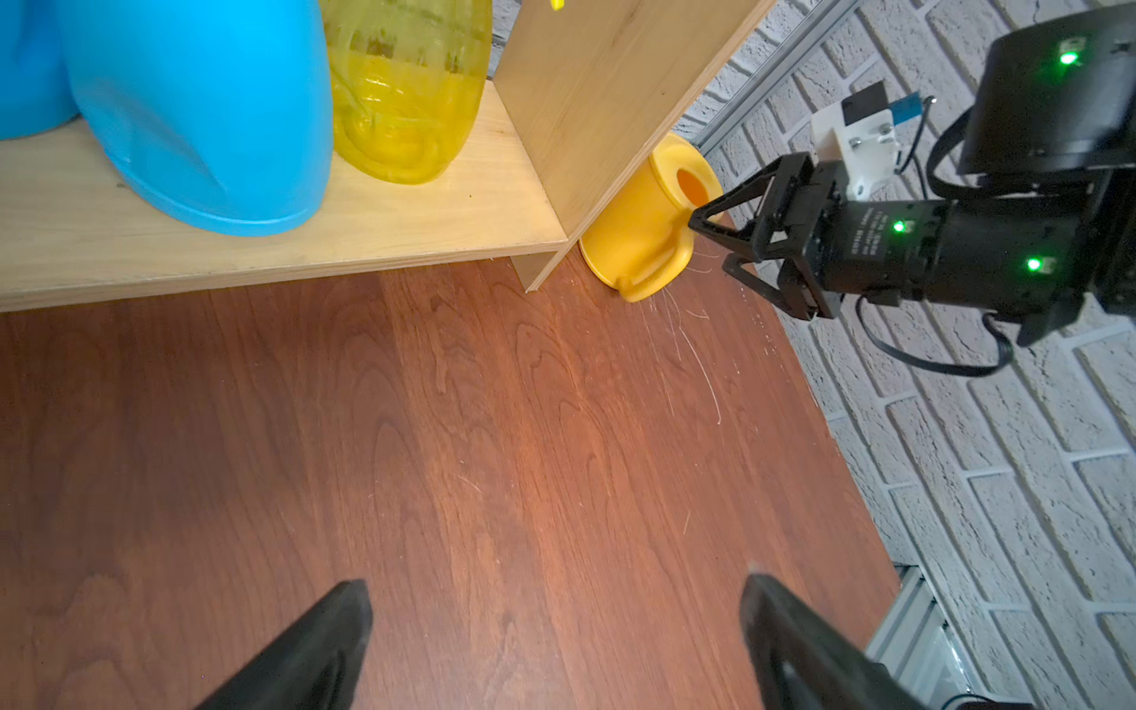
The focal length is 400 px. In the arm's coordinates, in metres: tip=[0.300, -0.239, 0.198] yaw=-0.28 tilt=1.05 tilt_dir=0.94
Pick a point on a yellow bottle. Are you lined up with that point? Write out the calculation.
Yellow bottle: pixel (408, 50)
Where the gripper would land if it went straight down: (396, 593)
Error right in the image ≈ -0.065 m (measured in the arm's xy plane; from this camera angle, the point appears right of the landing spot)
Error up in the image ≈ 0.211 m
Image right, in the arm's axes = (cos(yaw), sin(yaw)) = (cos(-0.28), sin(-0.28)) = (0.961, -0.276)
Image up, in the arm's axes = (-sin(yaw), cos(yaw)) = (0.276, 0.961)
Move = error right × image right + error up × image up = -0.065 × (0.961, -0.276) + 0.211 × (0.276, 0.961) = (-0.004, 0.221) m
New position = tip + move = (0.300, -0.239) + (-0.004, 0.221) = (0.296, -0.018) m
Length of the move = √((-0.004)² + 0.221²) = 0.221 m
Lined up (within 0.02 m)? 0.221 ≥ 0.02, so no
